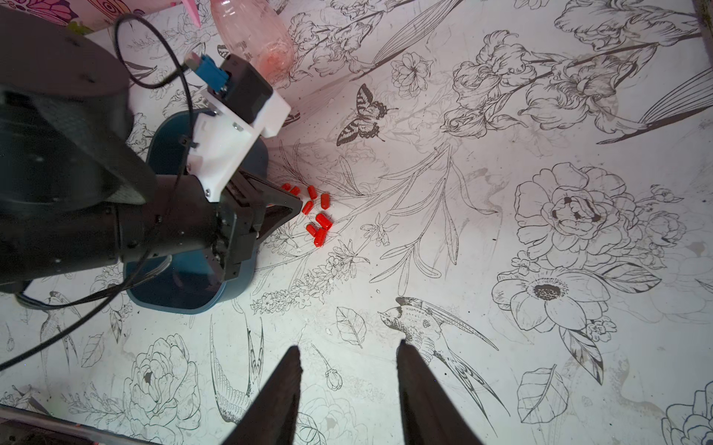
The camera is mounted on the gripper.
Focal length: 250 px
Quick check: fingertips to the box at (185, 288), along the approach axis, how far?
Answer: The box at (185, 288): 21.4 cm.
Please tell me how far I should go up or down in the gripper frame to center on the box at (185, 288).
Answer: Move 15.7 cm down.
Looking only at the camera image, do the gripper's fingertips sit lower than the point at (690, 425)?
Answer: No.
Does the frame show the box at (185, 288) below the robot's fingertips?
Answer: No.
